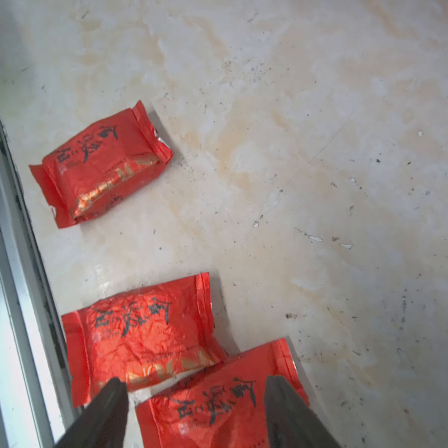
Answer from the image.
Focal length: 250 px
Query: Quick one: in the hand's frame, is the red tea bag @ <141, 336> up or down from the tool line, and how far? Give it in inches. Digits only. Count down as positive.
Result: 1.2
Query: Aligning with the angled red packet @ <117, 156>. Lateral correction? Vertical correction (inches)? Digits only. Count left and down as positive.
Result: 2.3, -2.2
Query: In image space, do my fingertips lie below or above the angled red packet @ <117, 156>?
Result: below
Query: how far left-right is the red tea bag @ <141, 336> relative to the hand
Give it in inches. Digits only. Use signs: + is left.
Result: 1.4
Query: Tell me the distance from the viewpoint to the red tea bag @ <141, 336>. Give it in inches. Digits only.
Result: 6.0
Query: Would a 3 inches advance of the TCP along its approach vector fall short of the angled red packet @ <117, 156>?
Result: yes
